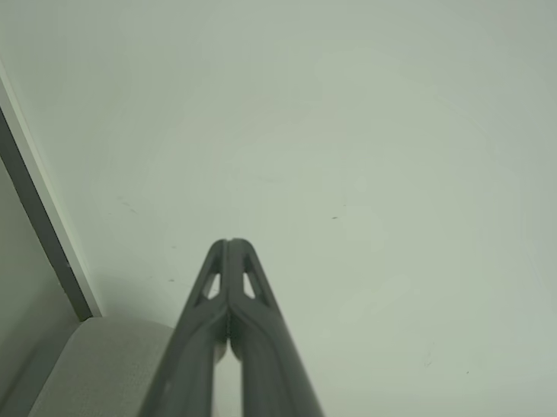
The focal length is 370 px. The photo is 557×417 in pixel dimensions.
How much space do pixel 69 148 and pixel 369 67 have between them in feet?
1.205

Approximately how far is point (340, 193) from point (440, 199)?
105 mm

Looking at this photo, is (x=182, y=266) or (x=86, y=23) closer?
(x=86, y=23)

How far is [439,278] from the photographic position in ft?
1.556

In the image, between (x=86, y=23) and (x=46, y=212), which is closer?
(x=86, y=23)

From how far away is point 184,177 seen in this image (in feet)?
1.482

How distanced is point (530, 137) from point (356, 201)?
0.582 ft

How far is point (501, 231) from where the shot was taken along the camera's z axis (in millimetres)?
444

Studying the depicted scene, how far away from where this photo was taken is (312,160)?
428 millimetres

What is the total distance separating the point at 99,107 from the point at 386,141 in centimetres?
32.8

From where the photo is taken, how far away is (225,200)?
0.460 m

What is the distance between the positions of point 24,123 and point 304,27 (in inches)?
14.36

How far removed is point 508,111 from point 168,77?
345mm

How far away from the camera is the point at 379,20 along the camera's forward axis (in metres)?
0.365

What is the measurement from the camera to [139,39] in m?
0.389

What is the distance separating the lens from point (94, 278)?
0.548m

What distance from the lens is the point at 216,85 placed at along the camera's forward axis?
1.320 ft

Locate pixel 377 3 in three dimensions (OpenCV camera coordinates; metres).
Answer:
(0.088, -0.185, 0.359)

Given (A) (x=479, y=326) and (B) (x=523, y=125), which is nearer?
(B) (x=523, y=125)

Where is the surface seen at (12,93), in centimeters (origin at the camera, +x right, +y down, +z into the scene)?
(-33.3, -14.7, 42.9)

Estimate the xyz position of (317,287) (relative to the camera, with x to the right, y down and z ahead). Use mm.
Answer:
(51, 105, 501)
